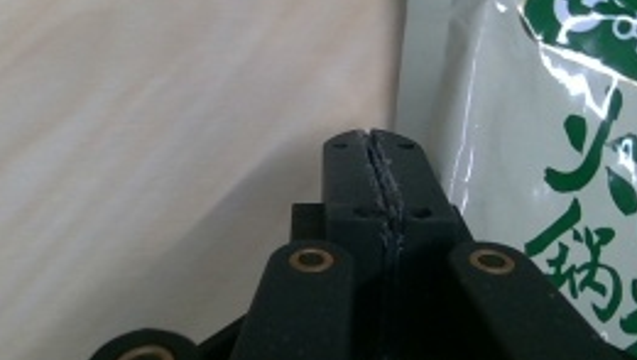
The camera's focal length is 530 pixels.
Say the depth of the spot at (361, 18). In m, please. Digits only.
0.127
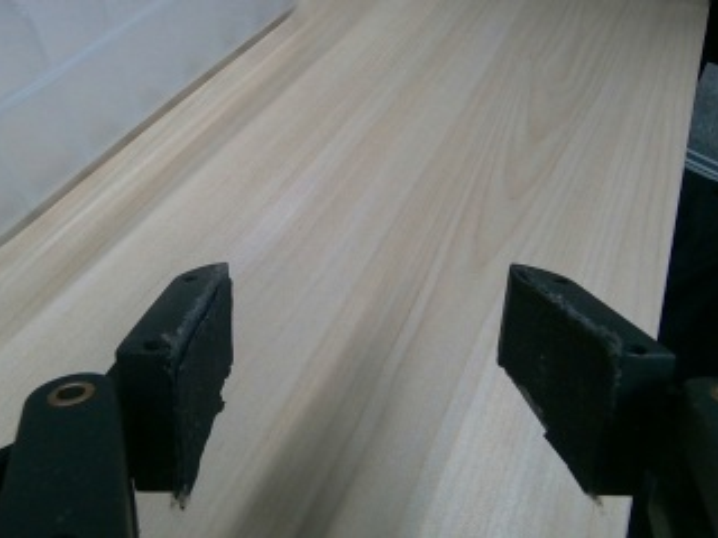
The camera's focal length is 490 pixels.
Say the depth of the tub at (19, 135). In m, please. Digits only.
0.135
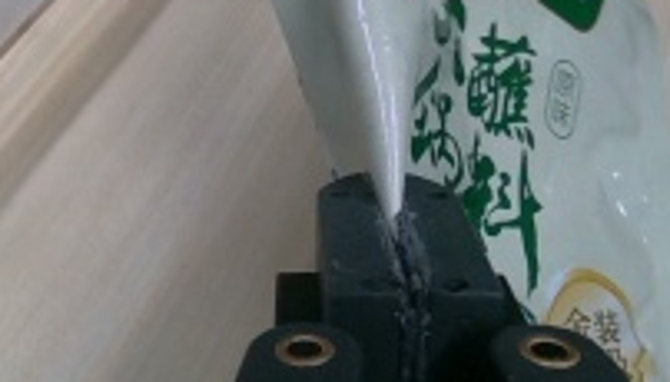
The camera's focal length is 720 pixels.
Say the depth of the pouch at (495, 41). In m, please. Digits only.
0.129
